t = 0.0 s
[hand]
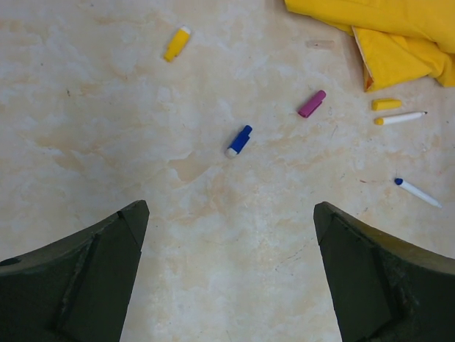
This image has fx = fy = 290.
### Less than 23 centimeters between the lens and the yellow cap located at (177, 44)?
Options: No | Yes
No

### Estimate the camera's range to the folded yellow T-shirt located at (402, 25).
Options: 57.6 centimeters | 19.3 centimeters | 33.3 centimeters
33.3 centimeters

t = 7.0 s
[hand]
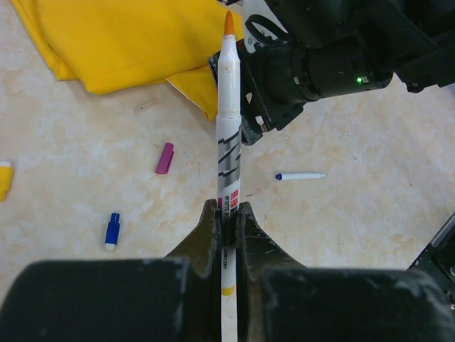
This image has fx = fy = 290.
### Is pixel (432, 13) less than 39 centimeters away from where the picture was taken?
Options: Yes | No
Yes

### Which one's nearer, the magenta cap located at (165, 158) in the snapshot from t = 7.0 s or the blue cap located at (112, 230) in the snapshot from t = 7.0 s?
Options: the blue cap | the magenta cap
the blue cap

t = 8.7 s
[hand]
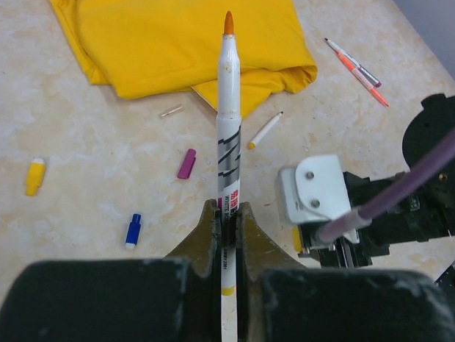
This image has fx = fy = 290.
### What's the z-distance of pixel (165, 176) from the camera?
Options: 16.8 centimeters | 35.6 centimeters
35.6 centimeters

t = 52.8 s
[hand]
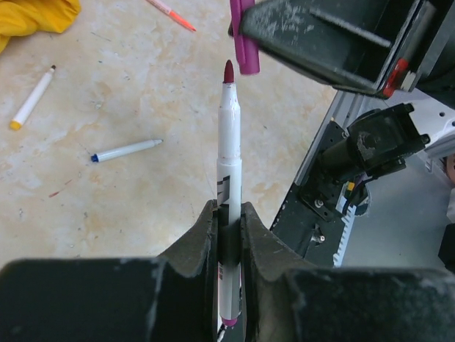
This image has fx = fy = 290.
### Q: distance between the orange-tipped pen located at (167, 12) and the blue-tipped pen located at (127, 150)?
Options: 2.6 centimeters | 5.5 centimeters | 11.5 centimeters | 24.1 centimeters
24.1 centimeters

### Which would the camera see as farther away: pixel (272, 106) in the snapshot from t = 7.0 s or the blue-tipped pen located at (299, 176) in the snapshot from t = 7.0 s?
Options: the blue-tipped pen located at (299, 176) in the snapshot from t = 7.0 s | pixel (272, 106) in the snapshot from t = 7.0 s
the blue-tipped pen located at (299, 176) in the snapshot from t = 7.0 s

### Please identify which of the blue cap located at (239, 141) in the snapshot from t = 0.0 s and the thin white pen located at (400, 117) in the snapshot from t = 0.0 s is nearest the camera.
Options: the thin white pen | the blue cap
the blue cap

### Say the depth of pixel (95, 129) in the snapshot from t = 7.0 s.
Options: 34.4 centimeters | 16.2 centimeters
34.4 centimeters

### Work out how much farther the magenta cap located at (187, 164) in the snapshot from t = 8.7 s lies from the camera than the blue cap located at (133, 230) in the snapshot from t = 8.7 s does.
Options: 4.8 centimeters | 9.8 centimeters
4.8 centimeters

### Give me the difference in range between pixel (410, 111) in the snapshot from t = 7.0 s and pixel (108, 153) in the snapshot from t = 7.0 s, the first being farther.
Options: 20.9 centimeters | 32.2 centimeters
20.9 centimeters

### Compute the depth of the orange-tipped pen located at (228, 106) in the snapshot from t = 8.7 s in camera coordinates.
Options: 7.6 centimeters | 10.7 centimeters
10.7 centimeters

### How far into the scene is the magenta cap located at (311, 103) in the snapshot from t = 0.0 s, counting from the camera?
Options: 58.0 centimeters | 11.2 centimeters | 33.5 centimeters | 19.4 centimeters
33.5 centimeters

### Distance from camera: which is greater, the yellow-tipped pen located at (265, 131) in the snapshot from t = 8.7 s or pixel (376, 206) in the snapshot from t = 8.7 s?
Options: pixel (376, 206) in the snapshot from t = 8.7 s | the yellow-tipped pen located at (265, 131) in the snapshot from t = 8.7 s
the yellow-tipped pen located at (265, 131) in the snapshot from t = 8.7 s

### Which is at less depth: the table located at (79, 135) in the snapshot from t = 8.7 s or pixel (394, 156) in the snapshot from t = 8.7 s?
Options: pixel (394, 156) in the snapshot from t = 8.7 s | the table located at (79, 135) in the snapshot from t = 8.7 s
the table located at (79, 135) in the snapshot from t = 8.7 s

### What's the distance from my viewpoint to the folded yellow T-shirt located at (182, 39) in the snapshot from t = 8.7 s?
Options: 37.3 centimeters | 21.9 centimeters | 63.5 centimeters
37.3 centimeters

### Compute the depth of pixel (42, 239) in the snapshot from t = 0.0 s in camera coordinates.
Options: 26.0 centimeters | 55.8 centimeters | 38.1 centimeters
26.0 centimeters

